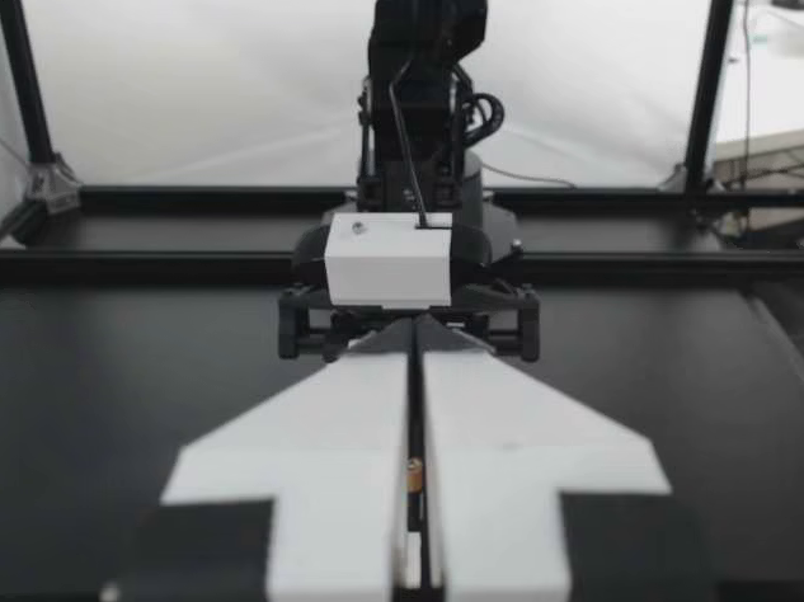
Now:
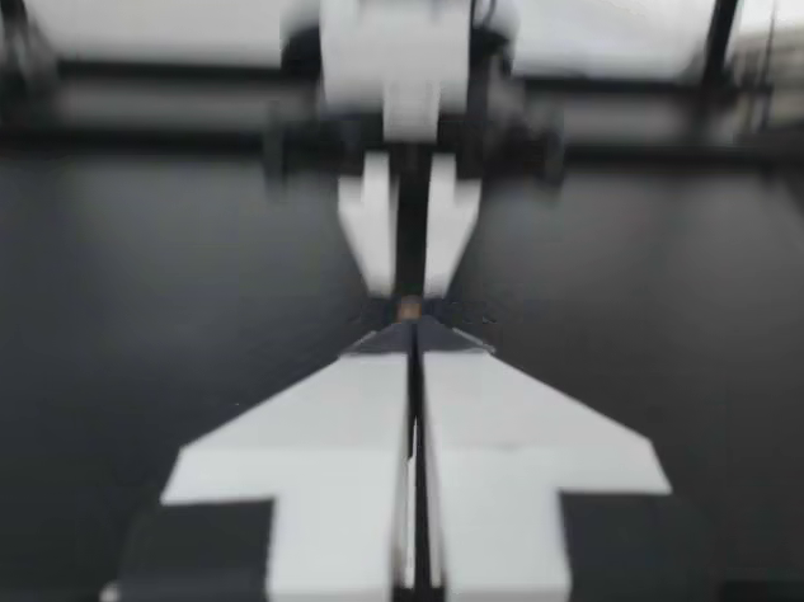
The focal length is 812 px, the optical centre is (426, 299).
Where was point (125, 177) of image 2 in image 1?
[142, 298]
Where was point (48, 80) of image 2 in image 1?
[71, 208]
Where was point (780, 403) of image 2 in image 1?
[769, 501]
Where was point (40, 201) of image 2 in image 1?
[62, 323]
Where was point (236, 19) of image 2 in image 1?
[246, 147]
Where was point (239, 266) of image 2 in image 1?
[250, 381]
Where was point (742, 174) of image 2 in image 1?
[725, 279]
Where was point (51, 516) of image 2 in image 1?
out of view
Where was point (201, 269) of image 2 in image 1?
[214, 385]
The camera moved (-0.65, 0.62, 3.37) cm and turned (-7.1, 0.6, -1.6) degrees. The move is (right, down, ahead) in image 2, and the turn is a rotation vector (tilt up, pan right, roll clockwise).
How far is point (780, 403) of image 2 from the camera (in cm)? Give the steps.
Match in image 1: (769, 501)
Lens distortion: small
Corrected for the turn = (769, 501) rotated by (7.1, -0.6, 1.6) degrees = (747, 405)
Parallax in x = 747 - 780 = -33 px
Pixels from centre = 747 - 426 = 321 px
Depth = (focal length · move right - pixels from centre · move ahead) / parallax = (812 · (-0.65) - 321 · 3.37) / (-33) = (-527.8 - 1081.77) / (-33) = -1609.57 / (-33) = 48.8 cm
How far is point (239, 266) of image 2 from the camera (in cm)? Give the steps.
Match in image 1: (250, 381)
Lens distortion: small
Corrected for the turn = (250, 381) rotated by (7.1, -0.6, 1.6) degrees = (241, 275)
Parallax in y = 275 - 266 = 9 px, too small to triangulate
Depth by eye ≈ 58.5 cm
